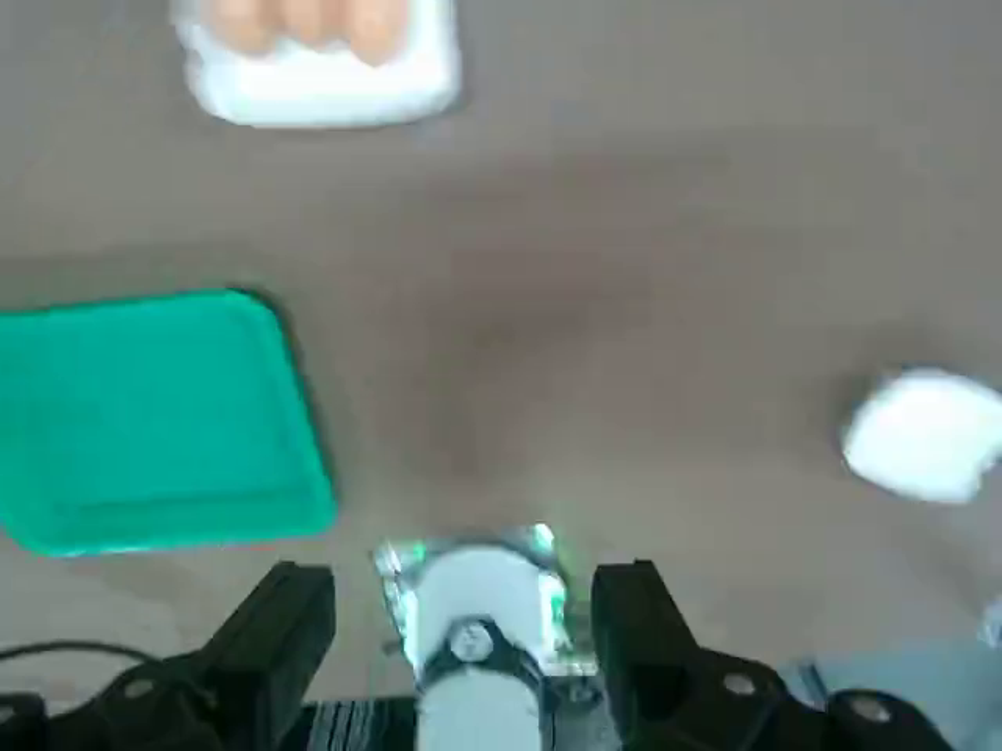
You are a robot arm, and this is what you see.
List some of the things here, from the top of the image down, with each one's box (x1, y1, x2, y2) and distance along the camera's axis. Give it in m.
white egg carton: [172, 0, 462, 128], 0.413 m
green plastic tray: [0, 289, 335, 555], 0.566 m

